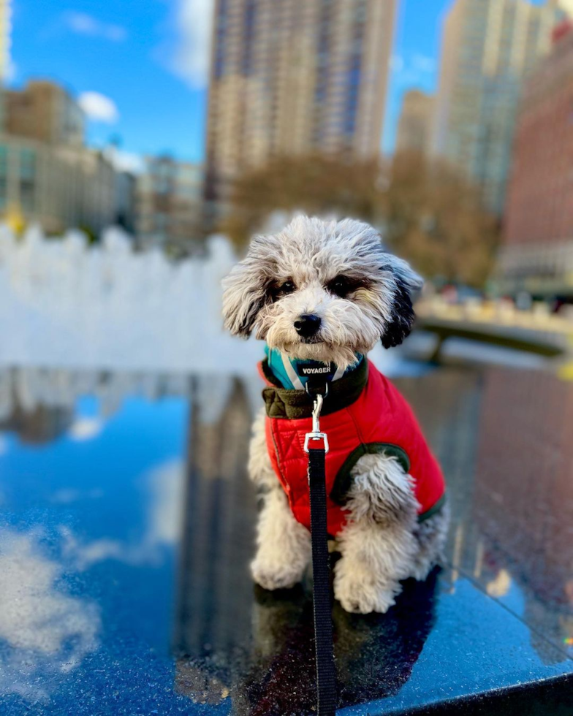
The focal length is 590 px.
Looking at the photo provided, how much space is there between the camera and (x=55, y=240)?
1107 cm

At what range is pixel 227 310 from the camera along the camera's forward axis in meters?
2.11

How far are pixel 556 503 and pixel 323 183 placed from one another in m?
32.9

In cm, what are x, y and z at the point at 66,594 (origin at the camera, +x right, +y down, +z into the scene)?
(-89, 96, 240)

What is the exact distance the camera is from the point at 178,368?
29.1 ft

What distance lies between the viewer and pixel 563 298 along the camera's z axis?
62.9 metres

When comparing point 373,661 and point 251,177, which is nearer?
point 373,661

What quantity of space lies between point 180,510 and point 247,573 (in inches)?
34.1

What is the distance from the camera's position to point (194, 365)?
924 centimetres

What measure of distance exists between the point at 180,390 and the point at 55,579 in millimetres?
4325

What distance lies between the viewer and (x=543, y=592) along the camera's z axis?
109 inches

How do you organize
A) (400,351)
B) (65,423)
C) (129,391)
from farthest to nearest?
(400,351), (129,391), (65,423)

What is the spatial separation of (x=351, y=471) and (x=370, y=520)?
239 mm

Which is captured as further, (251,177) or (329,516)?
(251,177)

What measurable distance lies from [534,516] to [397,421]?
203 centimetres

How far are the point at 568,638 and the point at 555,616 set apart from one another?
0.62ft

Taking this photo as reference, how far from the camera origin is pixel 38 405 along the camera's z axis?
5449 mm

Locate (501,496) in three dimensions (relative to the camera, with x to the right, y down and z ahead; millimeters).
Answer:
(1494, 961, 4117)

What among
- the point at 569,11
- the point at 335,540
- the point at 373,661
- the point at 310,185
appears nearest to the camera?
the point at 373,661

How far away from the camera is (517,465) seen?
488 cm

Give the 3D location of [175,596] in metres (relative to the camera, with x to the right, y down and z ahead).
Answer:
(-0.48, 1.04, 2.59)

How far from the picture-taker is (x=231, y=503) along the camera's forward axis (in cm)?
371

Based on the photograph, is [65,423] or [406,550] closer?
[406,550]
